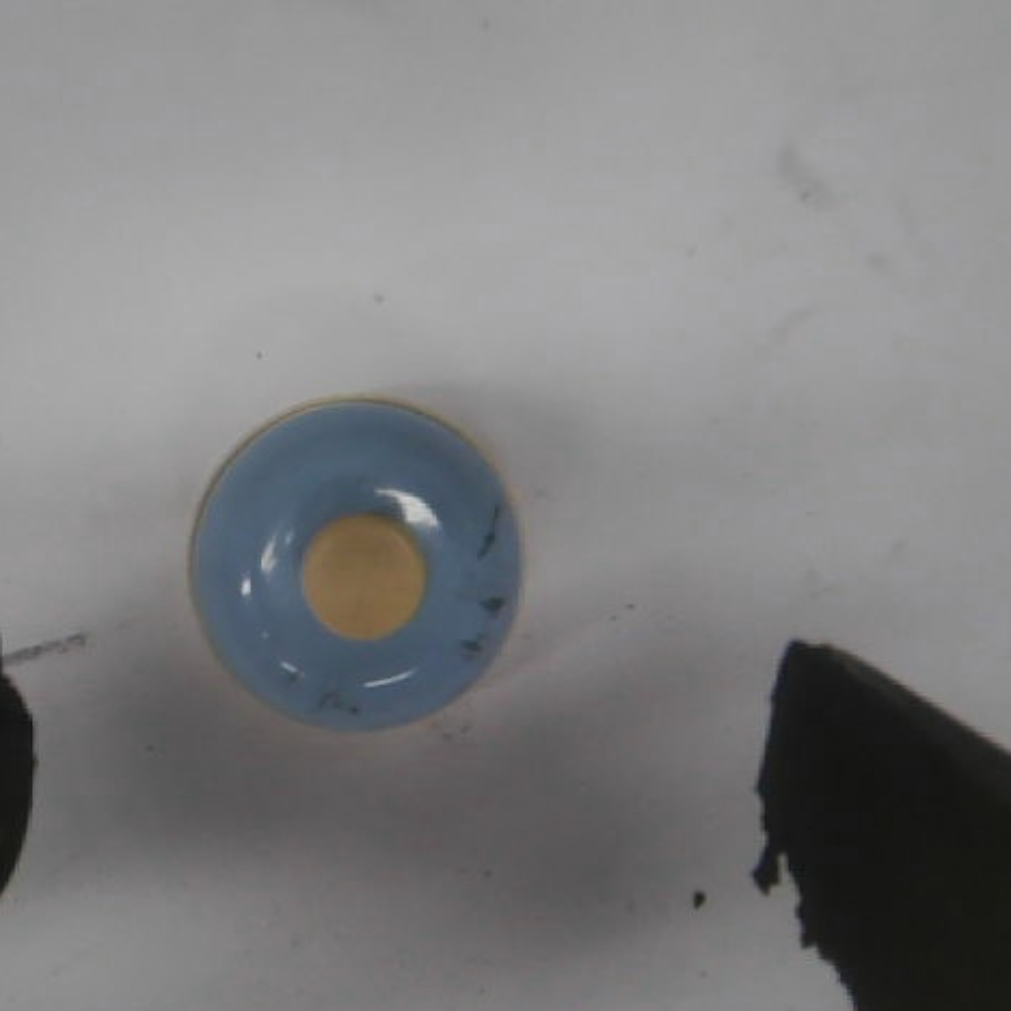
Estimate the bell at pixel column 361, row 562's real width, not how big it looks in the image. Give it in centimetres. -> roughly 5.6 centimeters
